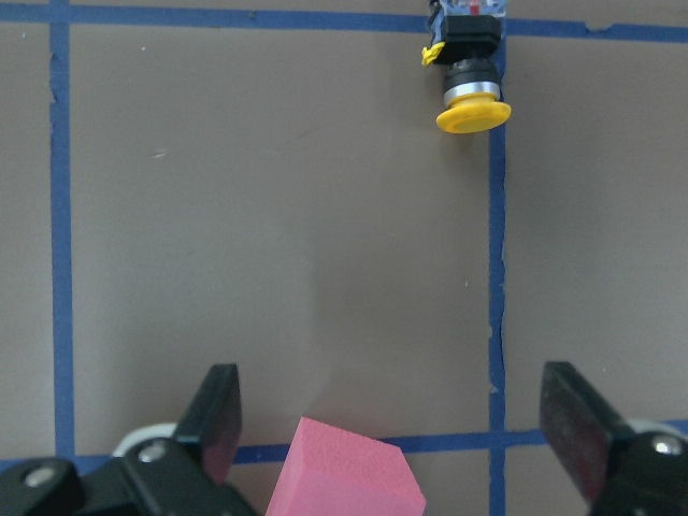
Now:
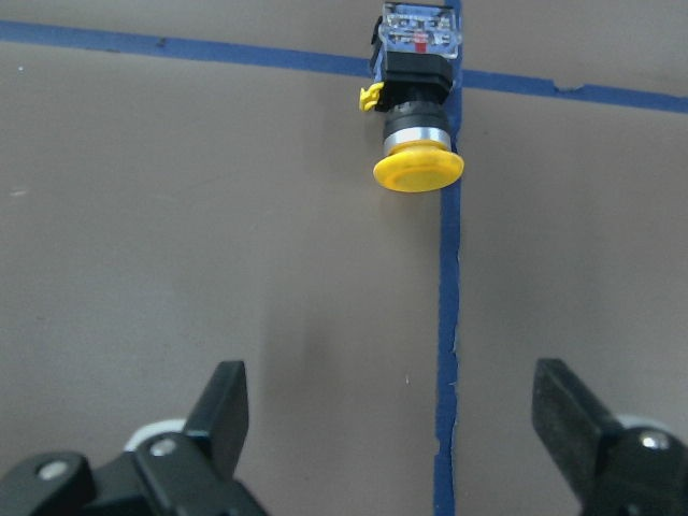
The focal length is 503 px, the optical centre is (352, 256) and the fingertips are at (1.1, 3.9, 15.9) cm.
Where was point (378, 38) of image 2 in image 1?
[438, 2]
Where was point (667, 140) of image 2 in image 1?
[683, 70]
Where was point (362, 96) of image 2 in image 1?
[425, 54]
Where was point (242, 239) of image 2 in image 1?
[332, 183]
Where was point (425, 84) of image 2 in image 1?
[479, 42]
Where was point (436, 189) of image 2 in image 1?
[486, 129]
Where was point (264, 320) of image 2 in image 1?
[351, 250]
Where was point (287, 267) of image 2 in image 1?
[367, 203]
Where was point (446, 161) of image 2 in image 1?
[498, 110]
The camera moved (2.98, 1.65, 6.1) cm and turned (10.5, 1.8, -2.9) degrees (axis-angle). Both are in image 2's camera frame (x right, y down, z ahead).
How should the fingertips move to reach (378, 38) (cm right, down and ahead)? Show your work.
In image 1: (438, 2)
Lens distortion: small
Without the rotation = (438, 2) rotated by (-10.5, -1.8, 2.9) degrees = (426, 114)
Disparity in y = 114 - 38 = 76 px
Pixels from centre = 114 - 256 = -142 px
Depth = (focal length * move down - pixels from centre * move ahead) / disparity = (503 * 1.65 - (-142) * 6.1) / 76 = (829.95 - (-866.2)) / 76 = 1696.15 / 76 = 22.3 cm
Right of the camera = (x - centre x) * depth / focal length = (378 - 352) * 22.3 / 503 = 1.2 cm
Down from the camera = (y - centre y) * depth / focal length = (38 - 256) * 22.3 / 503 = -9.7 cm
Offset = (right, down, depth) - fingertips = (1.2, -9.7, 22.3) - (1.1, 3.9, 15.9) = (0.1, -13.6, 6.4) cm
Is that point where the fingertips would close? no
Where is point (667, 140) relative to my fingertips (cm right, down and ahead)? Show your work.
In image 1: (683, 70)
Lens distortion: small
Without the rotation = (683, 70) rotated by (-10.5, -1.8, 2.9) degrees = (653, 187)
Disparity in y = 187 - 140 = 47 px
Pixels from centre = 187 - 256 = -69 px
Depth = (focal length * move down - pixels from centre * move ahead) / disparity = (503 * 1.65 - (-69) * 6.1) / 47 = (829.95 - (-420.9)) / 47 = 1250.85 / 47 = 26.6 cm
Right of the camera = (x - centre x) * depth / focal length = (667 - 352) * 26.6 / 503 = 16.7 cm
Down from the camera = (y - centre y) * depth / focal length = (140 - 256) * 26.6 / 503 = -6.1 cm
Offset = (right, down, depth) - fingertips = (16.7, -6.1, 26.6) - (1.1, 3.9, 15.9) = (15.6, -10.0, 10.7) cm
Is that point where the fingertips would close? no
